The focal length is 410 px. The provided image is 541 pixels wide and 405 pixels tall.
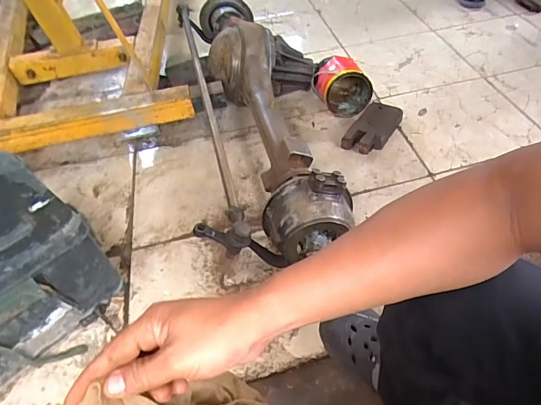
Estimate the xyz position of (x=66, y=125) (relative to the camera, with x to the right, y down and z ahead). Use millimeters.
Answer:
(-517, -200, 1137)

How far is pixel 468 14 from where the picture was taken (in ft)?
4.494

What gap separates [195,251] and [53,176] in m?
0.517

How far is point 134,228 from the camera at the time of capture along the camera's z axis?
1090 mm

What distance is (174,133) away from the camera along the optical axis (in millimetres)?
1328

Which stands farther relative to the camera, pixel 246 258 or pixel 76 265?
pixel 246 258

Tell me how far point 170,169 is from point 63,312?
1.554 feet

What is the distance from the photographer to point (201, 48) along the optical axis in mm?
1624

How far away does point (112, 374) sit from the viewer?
0.319m

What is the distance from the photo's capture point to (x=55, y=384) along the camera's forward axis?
2.738 feet

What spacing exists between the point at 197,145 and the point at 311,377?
30.73 inches

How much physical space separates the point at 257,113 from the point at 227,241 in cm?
44.3

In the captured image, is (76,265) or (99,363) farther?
(76,265)

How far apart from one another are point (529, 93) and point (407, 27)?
540 millimetres

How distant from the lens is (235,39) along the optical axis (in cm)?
119.8

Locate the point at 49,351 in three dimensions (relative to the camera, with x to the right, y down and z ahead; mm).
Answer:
(-432, 298, 881)

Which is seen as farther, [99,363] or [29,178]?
[29,178]

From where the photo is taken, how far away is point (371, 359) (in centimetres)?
65.2

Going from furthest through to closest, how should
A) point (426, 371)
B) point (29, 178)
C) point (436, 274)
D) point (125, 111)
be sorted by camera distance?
1. point (125, 111)
2. point (29, 178)
3. point (426, 371)
4. point (436, 274)

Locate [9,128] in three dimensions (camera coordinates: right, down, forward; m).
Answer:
(-0.637, -0.185, 1.115)

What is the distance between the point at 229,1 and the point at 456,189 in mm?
1369

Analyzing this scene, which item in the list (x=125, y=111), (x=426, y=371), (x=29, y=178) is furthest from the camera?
(x=125, y=111)

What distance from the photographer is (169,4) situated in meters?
1.740
